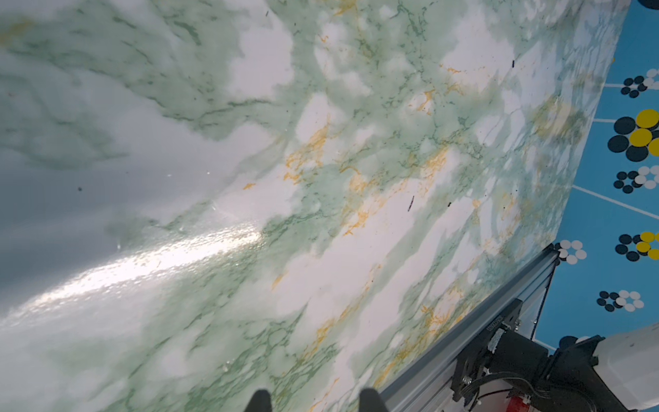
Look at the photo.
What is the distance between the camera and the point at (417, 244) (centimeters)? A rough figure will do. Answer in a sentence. The depth is 27 cm.
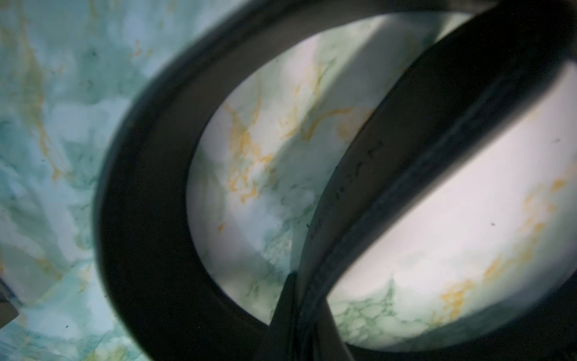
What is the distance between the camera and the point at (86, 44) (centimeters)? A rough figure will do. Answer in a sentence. The depth is 6 cm.
